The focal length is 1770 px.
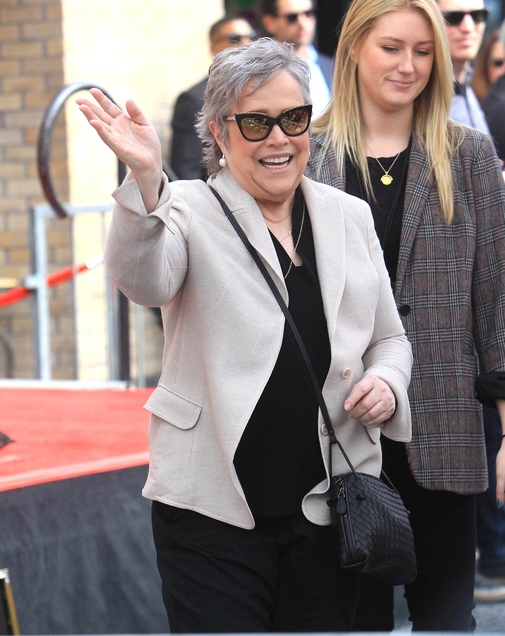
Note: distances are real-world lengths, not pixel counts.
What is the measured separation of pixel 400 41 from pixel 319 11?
1404cm

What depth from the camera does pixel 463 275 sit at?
4719 mm

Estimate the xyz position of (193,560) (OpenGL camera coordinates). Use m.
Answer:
(-0.13, -0.51, -3.75)

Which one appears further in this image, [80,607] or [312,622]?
[80,607]

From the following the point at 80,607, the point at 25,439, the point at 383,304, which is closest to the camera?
the point at 383,304

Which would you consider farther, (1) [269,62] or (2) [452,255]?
(2) [452,255]

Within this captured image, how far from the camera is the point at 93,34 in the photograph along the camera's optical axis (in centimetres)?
1264

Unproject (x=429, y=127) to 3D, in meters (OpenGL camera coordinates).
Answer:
(0.49, 0.53, -4.90)

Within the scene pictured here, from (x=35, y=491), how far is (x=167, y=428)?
2093mm

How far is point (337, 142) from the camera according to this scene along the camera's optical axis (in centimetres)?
492

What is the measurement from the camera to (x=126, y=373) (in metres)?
9.89

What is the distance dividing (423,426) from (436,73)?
0.97m

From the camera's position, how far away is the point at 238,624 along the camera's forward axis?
3633 millimetres

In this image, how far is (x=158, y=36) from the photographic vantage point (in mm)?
13617

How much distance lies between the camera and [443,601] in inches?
195

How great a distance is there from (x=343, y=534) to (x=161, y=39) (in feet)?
33.9

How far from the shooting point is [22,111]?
12773 millimetres

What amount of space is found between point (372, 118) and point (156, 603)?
2046mm

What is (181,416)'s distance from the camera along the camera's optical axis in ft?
12.2

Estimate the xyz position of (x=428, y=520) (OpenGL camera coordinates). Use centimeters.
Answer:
(48, -56, -487)

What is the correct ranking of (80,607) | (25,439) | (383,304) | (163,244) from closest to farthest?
1. (163,244)
2. (383,304)
3. (80,607)
4. (25,439)

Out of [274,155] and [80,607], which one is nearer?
[274,155]

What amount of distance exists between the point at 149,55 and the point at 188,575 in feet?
33.1
